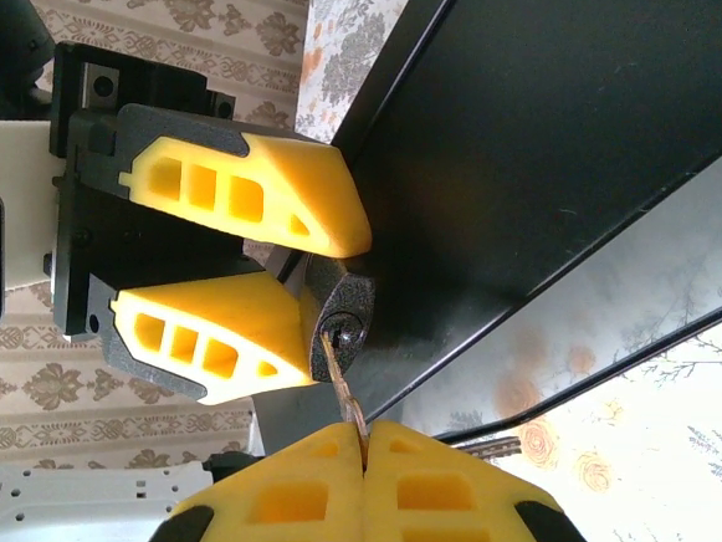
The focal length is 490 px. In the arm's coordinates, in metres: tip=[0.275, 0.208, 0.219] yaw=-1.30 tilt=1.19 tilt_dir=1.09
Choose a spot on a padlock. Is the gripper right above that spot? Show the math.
Padlock: at (351, 318)
Going straight down, the gripper lands: right of the image
Error right in the image ≈ -0.017 m
Error up in the image ≈ 0.026 m
Image right, in the arm's axes = (cos(yaw), sin(yaw)) = (cos(-1.30), sin(-1.30)) = (0.267, -0.964)
Image up, in the arm's axes = (-sin(yaw), cos(yaw)) = (0.964, 0.267)
Move = error right · image right + error up · image up = -0.017 · (0.267, -0.964) + 0.026 · (0.964, 0.267) = (0.021, 0.023) m
Goal = tip + move = (0.275, 0.208) + (0.021, 0.023) = (0.296, 0.231) m
Length of the move = √(0.021² + 0.023²) = 0.031 m
Lined up (within 0.02 m)? 0.031 ≥ 0.02, so no
